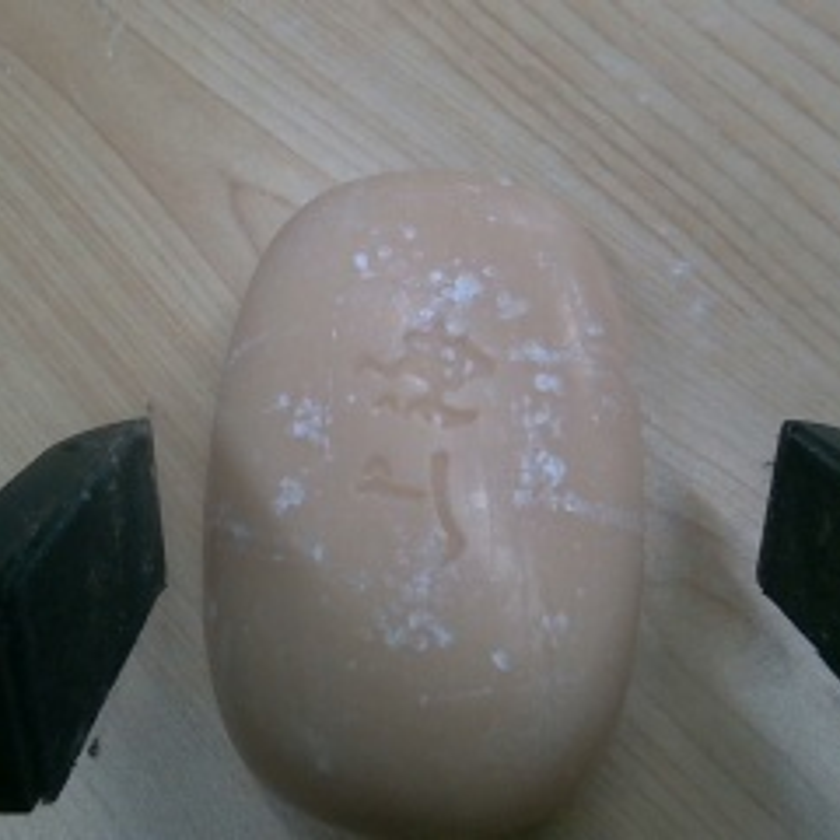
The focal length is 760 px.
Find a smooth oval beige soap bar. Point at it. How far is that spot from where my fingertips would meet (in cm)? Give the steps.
Where the fingertips would meet: at (461, 463), depth ~ 11.2 cm
Smooth oval beige soap bar: at (425, 495), depth ~ 9.0 cm
Forward = object depth - fingertip depth = 9.0 - 11.2 = -2.2 cm
Right of the fingertips ~ -0.6 cm
Down from the fingertips ~ 0.2 cm
Distance = sqrt(forward**2 + right**2 + down**2) = sqrt((-2.2)**2 + (-0.6)**2 + 0.2**2) = 2.3 cm
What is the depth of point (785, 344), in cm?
12.2
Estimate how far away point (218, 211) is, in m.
0.14
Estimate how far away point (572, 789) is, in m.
0.09
